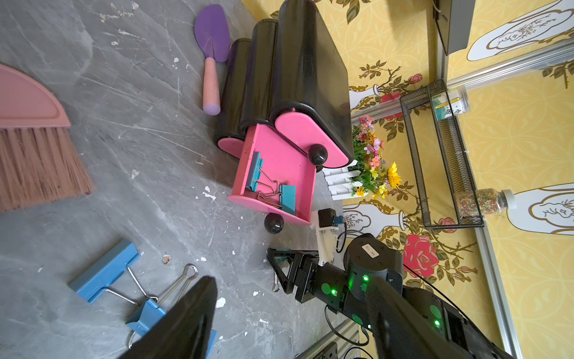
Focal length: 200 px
If a loop walks image rows from top to bottom, which of the pink hand broom at pixel (58, 175) or the purple trowel at pixel (212, 30) does it hit first?
=> The purple trowel
Suppose the pink hand broom at pixel (58, 175) stays put and the gripper edges right from the camera's view. Does the gap between them shrink?
=> No
To push the purple trowel at pixel (212, 30) toward the pink hand broom at pixel (58, 175), which side of the purple trowel at pixel (212, 30) does my hand go on, left or right, from the camera's view?
=> Right
